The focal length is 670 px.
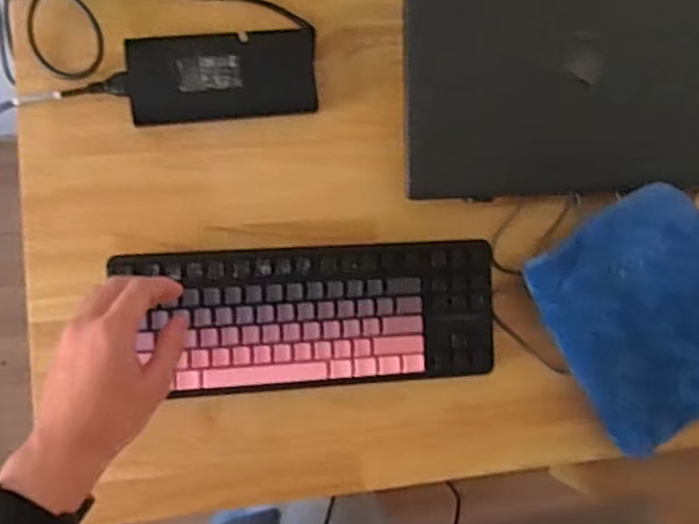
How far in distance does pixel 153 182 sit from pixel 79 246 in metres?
0.093

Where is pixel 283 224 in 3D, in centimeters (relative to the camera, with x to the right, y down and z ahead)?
(-6.6, -3.8, 67.8)

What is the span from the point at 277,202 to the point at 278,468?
0.261m

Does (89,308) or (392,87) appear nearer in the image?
(89,308)

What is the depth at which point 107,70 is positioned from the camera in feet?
2.170

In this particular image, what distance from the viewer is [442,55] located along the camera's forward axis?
66.4cm

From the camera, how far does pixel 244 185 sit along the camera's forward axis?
26.57 inches

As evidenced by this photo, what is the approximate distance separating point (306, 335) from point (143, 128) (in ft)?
0.845

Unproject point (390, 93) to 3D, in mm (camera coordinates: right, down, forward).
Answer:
(42, -172, 686)

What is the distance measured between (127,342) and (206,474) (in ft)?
0.788

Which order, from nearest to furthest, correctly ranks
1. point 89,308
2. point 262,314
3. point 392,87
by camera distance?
1. point 89,308
2. point 262,314
3. point 392,87

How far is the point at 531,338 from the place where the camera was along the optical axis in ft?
2.198

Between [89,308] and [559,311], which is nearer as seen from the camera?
[89,308]

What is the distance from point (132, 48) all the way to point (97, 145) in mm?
99

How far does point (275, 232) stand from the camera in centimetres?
67.7

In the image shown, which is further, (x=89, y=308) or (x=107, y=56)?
(x=107, y=56)

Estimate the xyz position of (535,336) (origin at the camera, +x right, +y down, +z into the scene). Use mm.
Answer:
(187, 75, 667)

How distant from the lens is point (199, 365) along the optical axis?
0.617 meters

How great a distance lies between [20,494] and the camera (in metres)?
0.397

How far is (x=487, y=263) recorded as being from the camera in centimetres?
65.0

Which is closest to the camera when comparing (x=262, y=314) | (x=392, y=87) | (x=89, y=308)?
(x=89, y=308)

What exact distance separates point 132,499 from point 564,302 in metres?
0.452

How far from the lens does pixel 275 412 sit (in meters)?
0.639
